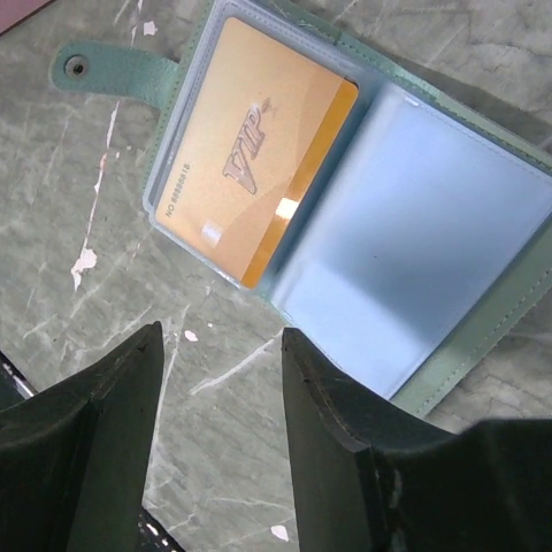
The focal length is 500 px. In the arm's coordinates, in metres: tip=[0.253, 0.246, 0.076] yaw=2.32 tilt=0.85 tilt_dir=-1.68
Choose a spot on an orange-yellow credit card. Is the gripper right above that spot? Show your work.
Orange-yellow credit card: pixel (271, 108)
Going straight down, the gripper lands at: (307, 293)
Error right in the picture ≈ -0.011 m
Error up in the picture ≈ 0.068 m
Picture right, in the arm's axes = (cos(yaw), sin(yaw)) = (cos(2.32), sin(2.32)) = (-0.681, 0.732)
Picture up, in the arm's axes = (-sin(yaw), cos(yaw)) = (-0.732, -0.681)
Move = error right × picture right + error up × picture up = -0.011 × (-0.681, 0.732) + 0.068 × (-0.732, -0.681) = (-0.042, -0.054) m
Target = tip + move = (0.253, 0.246) + (-0.042, -0.054) = (0.211, 0.192) m
Length of the move = √((-0.042)² + (-0.054)²) = 0.068 m
Lined up (within 0.02 m)? 0.068 ≥ 0.02, so no
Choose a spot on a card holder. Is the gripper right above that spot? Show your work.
Card holder: pixel (407, 286)
Going straight down, the gripper lands at: (307, 293)
Error right in the picture ≈ 0.038 m
Error up in the picture ≈ 0.010 m
Picture right, in the arm's axes = (cos(yaw), sin(yaw)) = (cos(2.32), sin(2.32)) = (-0.681, 0.732)
Picture up, in the arm's axes = (-sin(yaw), cos(yaw)) = (-0.732, -0.681)
Move = error right × picture right + error up × picture up = 0.038 × (-0.681, 0.732) + 0.010 × (-0.732, -0.681) = (-0.033, 0.021) m
Target = tip + move = (0.253, 0.246) + (-0.033, 0.021) = (0.220, 0.267) m
Length of the move = √((-0.033)² + 0.021²) = 0.039 m
Lined up (within 0.02 m)? 0.039 ≥ 0.02, so no
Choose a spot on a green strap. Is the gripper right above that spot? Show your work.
Green strap: pixel (96, 68)
Going straight down, the gripper lands at: (307, 293)
Error right in the picture ≈ -0.092 m
Error up in the picture ≈ 0.086 m
Picture right, in the arm's axes = (cos(yaw), sin(yaw)) = (cos(2.32), sin(2.32)) = (-0.681, 0.732)
Picture up, in the arm's axes = (-sin(yaw), cos(yaw)) = (-0.732, -0.681)
Move = error right × picture right + error up × picture up = -0.092 × (-0.681, 0.732) + 0.086 × (-0.732, -0.681) = (0.000, -0.126) m
Target = tip + move = (0.253, 0.246) + (0.000, -0.126) = (0.253, 0.120) m
Length of the move = √(0.000² + (-0.126)²) = 0.126 m
Lined up (within 0.02 m)? 0.126 ≥ 0.02, so no
